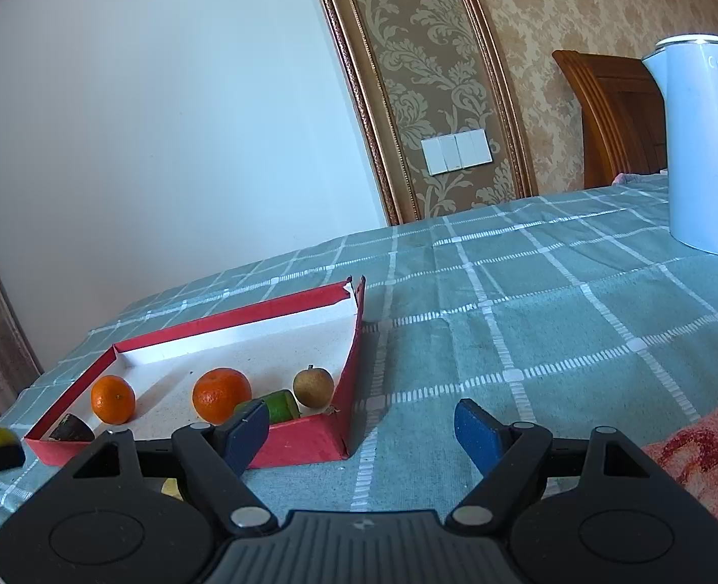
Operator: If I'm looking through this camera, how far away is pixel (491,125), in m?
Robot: Its depth is about 0.852 meters.
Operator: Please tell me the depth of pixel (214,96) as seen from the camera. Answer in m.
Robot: Pixel (214,96) sits about 0.819 meters away.
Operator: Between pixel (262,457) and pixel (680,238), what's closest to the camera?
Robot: Pretty sure it's pixel (262,457).
